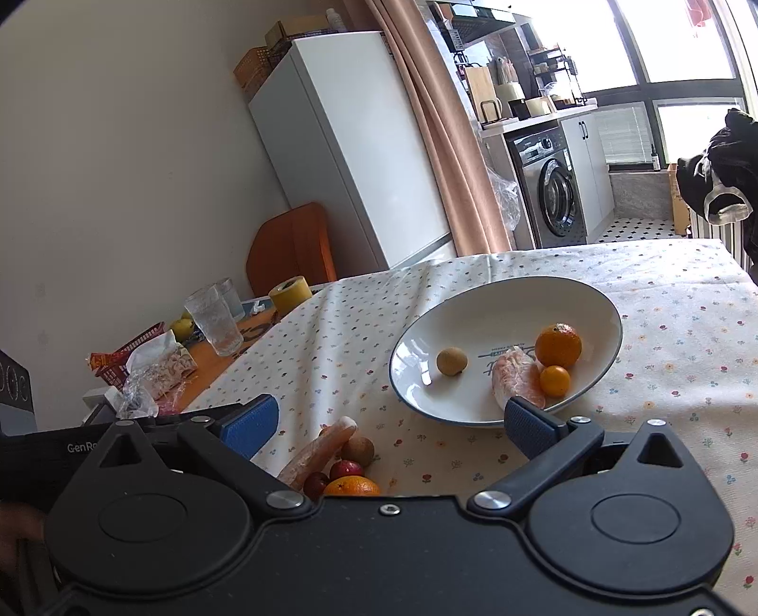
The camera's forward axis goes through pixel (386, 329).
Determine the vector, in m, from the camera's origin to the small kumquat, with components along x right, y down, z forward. (0.120, 0.049, 0.235)
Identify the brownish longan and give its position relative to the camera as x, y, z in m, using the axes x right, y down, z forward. (0.056, 0.044, 0.311)
